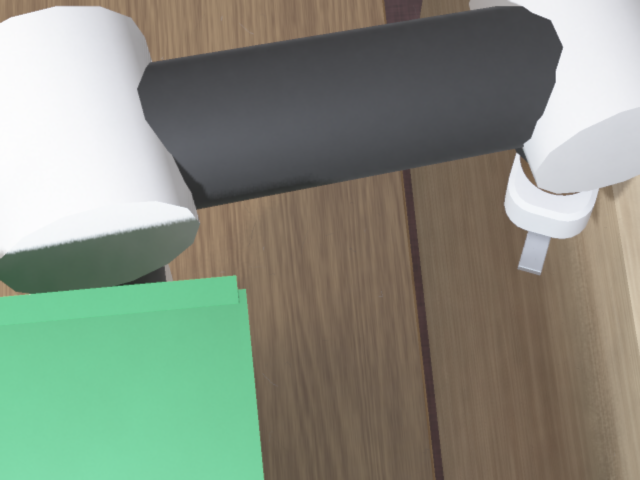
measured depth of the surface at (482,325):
1631 mm
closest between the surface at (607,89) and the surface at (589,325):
the surface at (607,89)
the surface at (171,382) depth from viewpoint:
633 mm
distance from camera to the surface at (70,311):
643 mm
